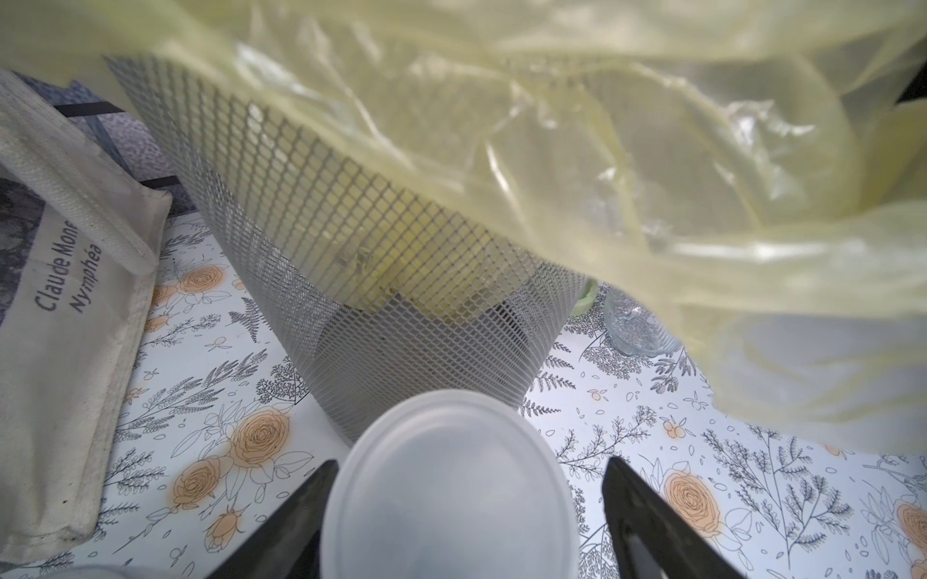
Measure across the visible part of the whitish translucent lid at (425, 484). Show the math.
Real size ≈ 5.4 cm
Edge pixels: (334, 484), (567, 484)
Size in pixels = 567 − 334 = 233 px
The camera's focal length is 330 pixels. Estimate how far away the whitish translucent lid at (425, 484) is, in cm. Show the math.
Depth = focal length × real size ÷ size in pixels = 330 × 5.4 ÷ 233 = 7.6 cm
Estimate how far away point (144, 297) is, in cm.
30.3
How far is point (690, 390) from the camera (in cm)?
31.1
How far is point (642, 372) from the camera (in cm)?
31.9
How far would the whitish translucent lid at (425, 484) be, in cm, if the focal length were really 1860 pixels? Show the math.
Depth = focal length × real size ÷ size in pixels = 1860 × 5.4 ÷ 233 = 43.1 cm
